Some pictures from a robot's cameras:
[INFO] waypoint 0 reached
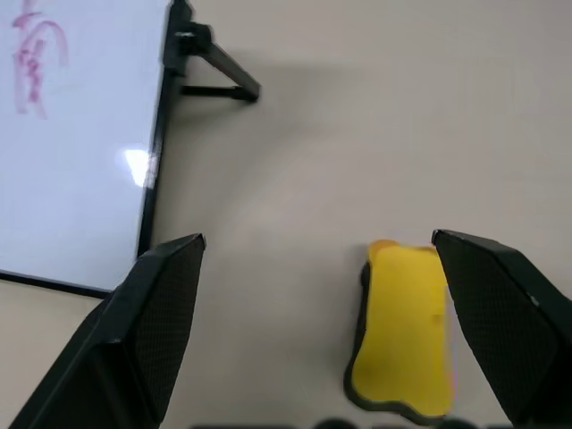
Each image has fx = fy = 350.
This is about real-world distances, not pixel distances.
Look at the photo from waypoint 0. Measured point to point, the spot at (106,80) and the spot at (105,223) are 2.7 inches apart.
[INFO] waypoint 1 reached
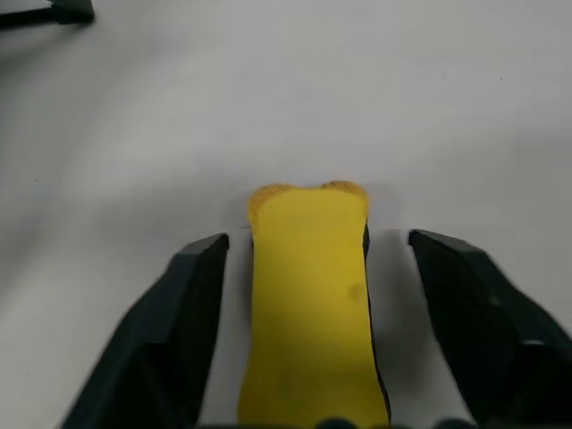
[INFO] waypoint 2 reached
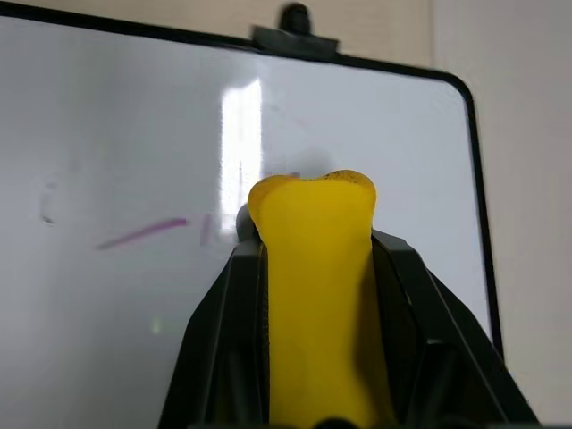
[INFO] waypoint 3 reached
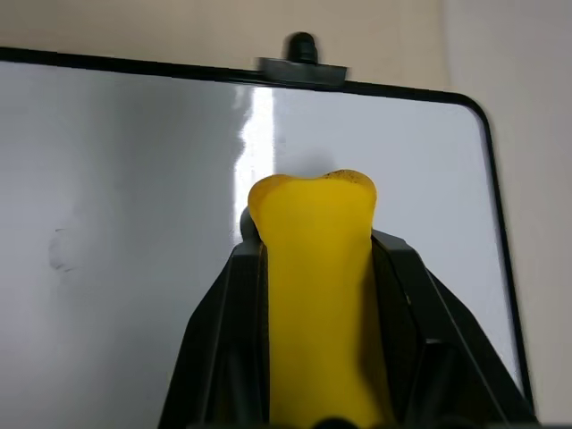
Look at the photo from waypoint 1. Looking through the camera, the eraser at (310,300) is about 3.6 inches away.
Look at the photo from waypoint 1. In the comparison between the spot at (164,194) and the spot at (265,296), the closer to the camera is the spot at (265,296).
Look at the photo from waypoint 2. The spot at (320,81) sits 4.6 inches from the camera.
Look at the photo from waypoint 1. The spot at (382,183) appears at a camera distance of 5.0 inches.
